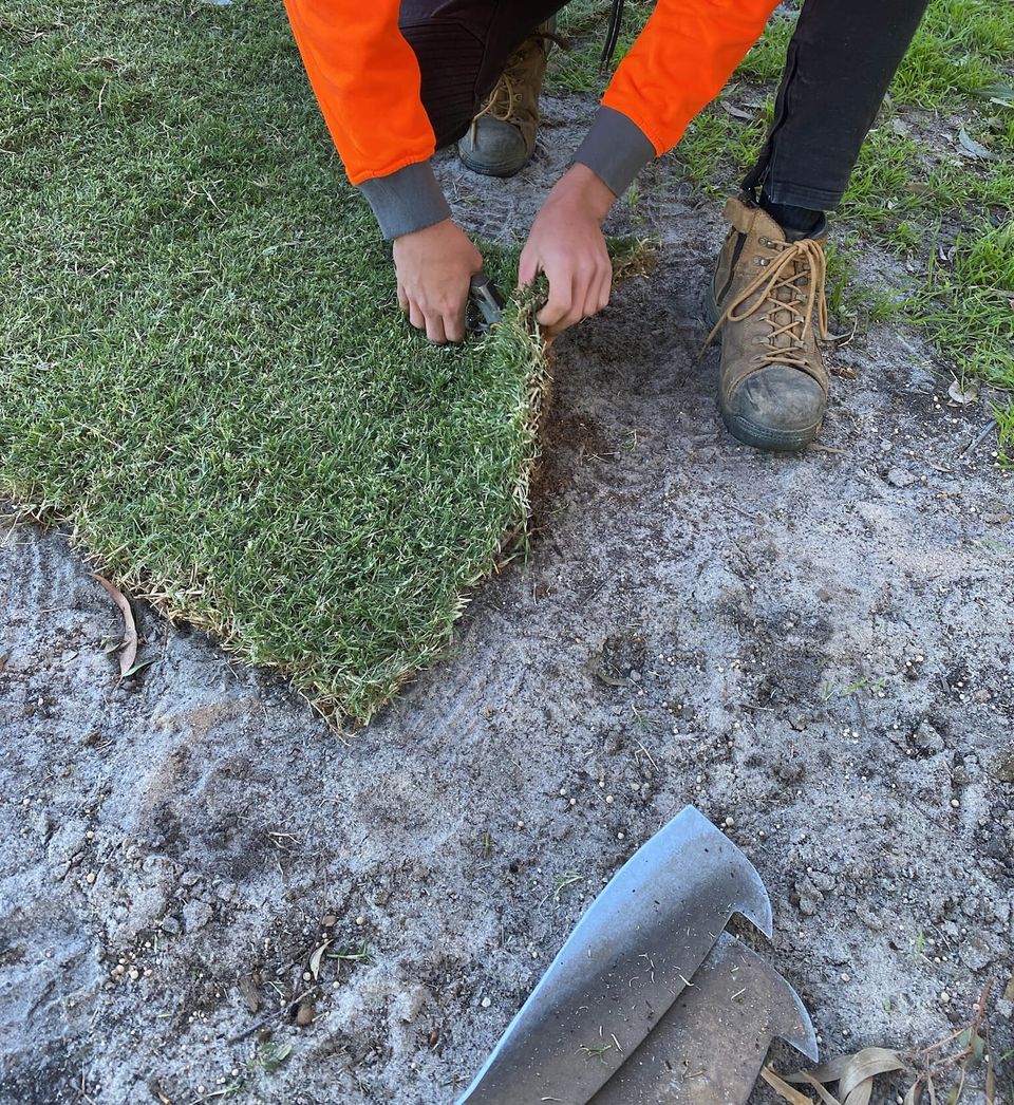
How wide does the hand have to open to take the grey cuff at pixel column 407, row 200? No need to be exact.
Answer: ~7 cm
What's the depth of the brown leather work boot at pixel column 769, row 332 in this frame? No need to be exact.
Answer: ~122 cm
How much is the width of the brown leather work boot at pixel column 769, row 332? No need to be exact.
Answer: ~13 cm
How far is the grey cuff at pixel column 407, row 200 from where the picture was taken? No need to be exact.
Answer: ~111 cm
